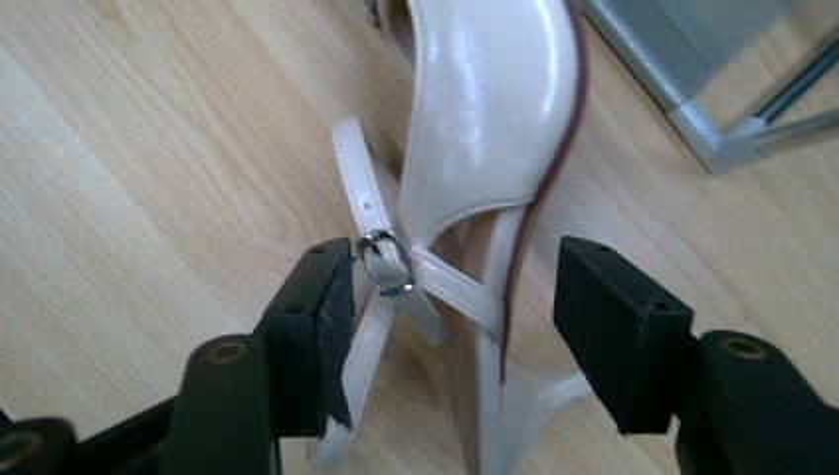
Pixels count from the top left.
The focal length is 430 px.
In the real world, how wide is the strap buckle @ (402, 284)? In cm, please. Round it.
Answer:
1 cm
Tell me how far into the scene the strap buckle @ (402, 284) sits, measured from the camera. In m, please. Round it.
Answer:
0.12 m
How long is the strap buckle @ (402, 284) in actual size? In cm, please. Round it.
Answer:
2 cm
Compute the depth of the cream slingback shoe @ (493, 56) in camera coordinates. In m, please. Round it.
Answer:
0.11 m
